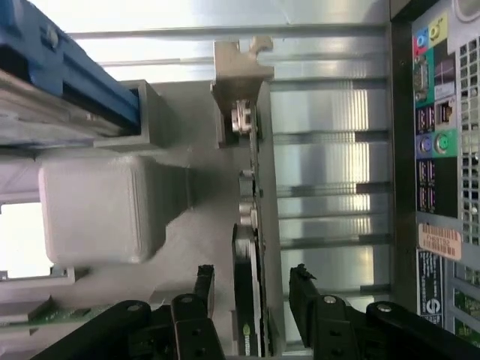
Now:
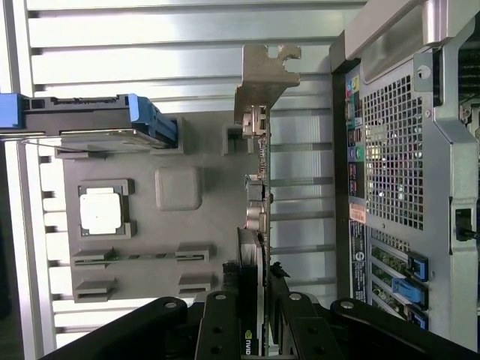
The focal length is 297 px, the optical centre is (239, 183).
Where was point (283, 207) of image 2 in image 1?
[311, 228]
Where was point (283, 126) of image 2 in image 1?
[311, 104]
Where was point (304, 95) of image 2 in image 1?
[344, 59]
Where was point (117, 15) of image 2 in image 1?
out of view
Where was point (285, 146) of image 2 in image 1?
[314, 136]
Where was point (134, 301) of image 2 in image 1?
out of view
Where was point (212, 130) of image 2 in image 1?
[201, 110]
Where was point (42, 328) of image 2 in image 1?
out of view
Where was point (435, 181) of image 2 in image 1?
out of view
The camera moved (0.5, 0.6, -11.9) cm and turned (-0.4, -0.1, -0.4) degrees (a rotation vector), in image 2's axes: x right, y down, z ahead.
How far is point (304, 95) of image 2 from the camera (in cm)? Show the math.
In image 1: (344, 59)
Lens distortion: small
Without the rotation = (344, 59) rotated by (0.4, 0.1, 0.4) degrees = (346, 57)
Disparity in x = 346 - 304 = 42 px
Pixels from centre = 346 - 239 = 107 px
Depth = (focal length * move right - pixels from centre * move ahead) / disparity = (297 * 0.5 - 107 * (-11.9)) / 42 = (148.5 - (-1273.3)) / 42 = 1421.8 / 42 = 33.9 cm
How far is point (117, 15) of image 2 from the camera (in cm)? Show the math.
In image 1: out of view, so can't triangulate
Depth ~ 32.8 cm
